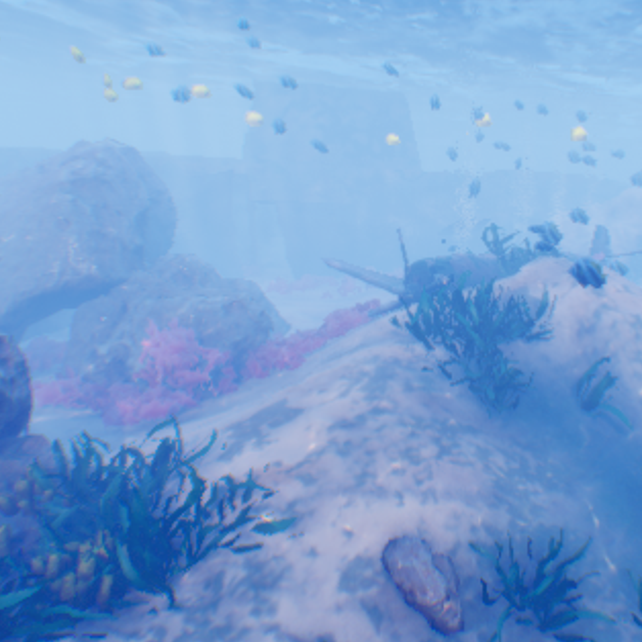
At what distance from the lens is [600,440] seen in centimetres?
1080

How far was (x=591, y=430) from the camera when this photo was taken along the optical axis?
10.9 meters

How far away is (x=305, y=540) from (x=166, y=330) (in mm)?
7890

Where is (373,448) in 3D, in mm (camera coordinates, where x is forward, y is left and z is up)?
(9574, -816, -1731)

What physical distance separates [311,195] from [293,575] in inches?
1168

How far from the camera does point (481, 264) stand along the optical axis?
1681 centimetres

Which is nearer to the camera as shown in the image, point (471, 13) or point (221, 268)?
point (471, 13)

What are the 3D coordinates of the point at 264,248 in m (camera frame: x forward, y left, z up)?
(42.34, 3.22, 4.79)

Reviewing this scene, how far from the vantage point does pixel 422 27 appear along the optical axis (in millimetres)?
28844

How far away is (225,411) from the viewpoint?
500 inches

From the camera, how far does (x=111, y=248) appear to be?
18.2 m

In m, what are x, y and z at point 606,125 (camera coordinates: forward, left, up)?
(60.09, -28.80, 19.61)

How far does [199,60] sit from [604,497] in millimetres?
42434

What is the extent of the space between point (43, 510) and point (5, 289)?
344 inches

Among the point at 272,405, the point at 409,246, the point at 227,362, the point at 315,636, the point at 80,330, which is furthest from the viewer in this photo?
the point at 409,246

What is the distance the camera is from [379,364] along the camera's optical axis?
1163 centimetres

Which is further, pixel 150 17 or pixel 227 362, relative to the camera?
pixel 150 17

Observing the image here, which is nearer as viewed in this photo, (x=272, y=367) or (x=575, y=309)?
(x=575, y=309)

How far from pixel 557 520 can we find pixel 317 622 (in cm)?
354

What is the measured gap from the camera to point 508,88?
4370cm

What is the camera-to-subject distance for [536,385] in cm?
1165

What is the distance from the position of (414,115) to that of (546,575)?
64.5 m

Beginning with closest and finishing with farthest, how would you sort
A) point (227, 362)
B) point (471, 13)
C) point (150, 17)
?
point (227, 362) → point (471, 13) → point (150, 17)
